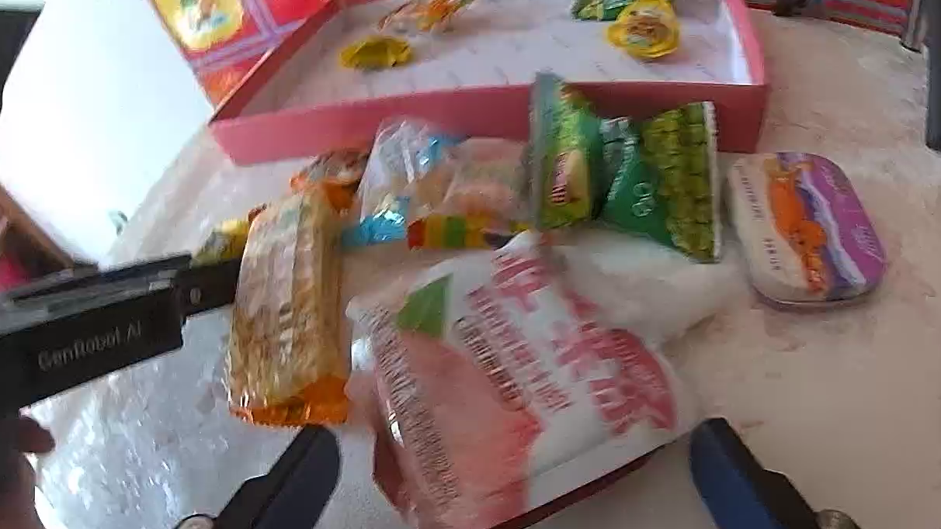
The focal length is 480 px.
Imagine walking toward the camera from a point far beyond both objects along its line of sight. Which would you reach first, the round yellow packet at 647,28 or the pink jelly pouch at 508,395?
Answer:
The round yellow packet.
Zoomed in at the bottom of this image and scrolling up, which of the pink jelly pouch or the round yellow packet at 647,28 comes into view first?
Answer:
The pink jelly pouch.
